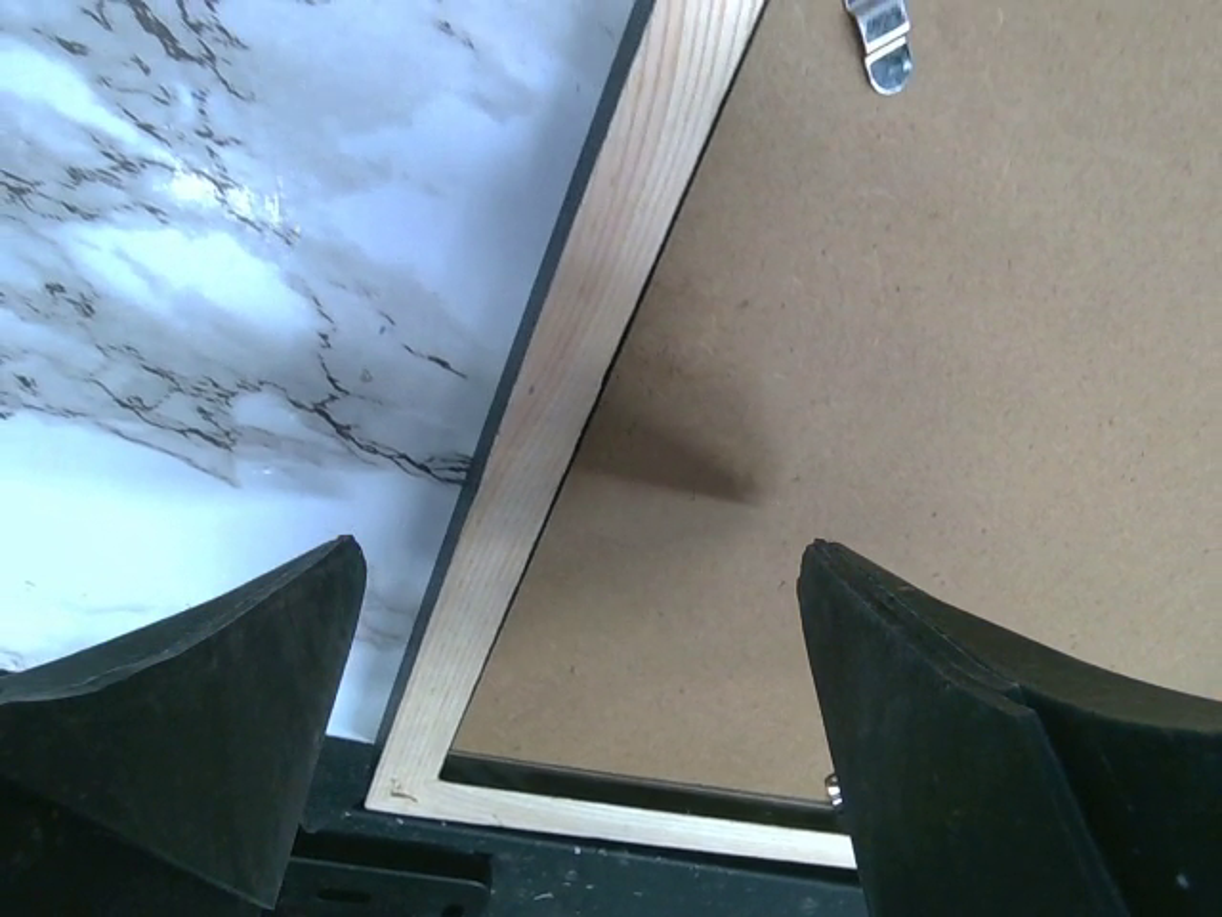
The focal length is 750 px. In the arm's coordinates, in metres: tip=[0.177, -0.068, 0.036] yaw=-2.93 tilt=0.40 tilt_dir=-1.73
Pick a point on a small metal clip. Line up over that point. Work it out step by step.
Small metal clip: at (888, 81)
Where the gripper would land: (573, 507)
Error right in the image: about 0.058 m
Error up in the image: about 0.085 m
Image right, in the arm's axes = (cos(yaw), sin(yaw)) = (cos(-2.93), sin(-2.93)) = (-0.978, -0.210)
Image up, in the arm's axes = (-sin(yaw), cos(yaw)) = (0.210, -0.978)
Move = error right * image right + error up * image up = 0.058 * (-0.978, -0.210) + 0.085 * (0.210, -0.978) = (-0.039, -0.095) m
New position = tip + move = (0.177, -0.068) + (-0.039, -0.095) = (0.138, -0.163) m
Distance to move = sqrt((-0.039)^2 + (-0.095)^2) = 0.103 m
Lined up before moving (within 0.02 m)? 0.103 >= 0.02, so no
